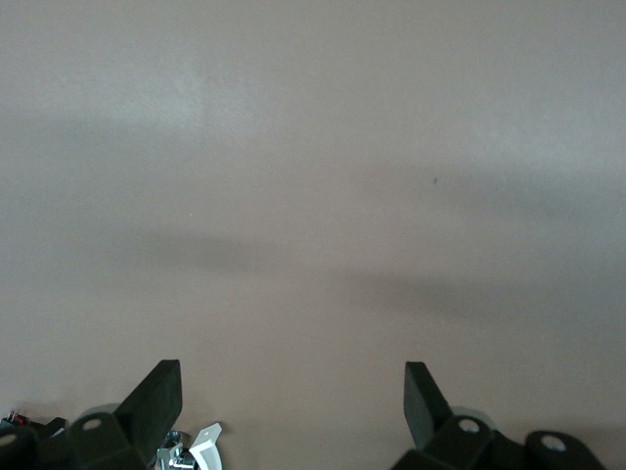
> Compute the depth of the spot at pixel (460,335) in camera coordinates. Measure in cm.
Its depth is about 33.2cm.
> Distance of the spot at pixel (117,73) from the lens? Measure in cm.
I'd say 30.2cm.
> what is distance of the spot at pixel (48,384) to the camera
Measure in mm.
The depth is 380mm.
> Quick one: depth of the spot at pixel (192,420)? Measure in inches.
Depth: 14.8in.
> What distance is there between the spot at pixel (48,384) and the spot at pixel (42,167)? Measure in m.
Looks like 0.218m.
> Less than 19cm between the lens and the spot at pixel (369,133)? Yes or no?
No.
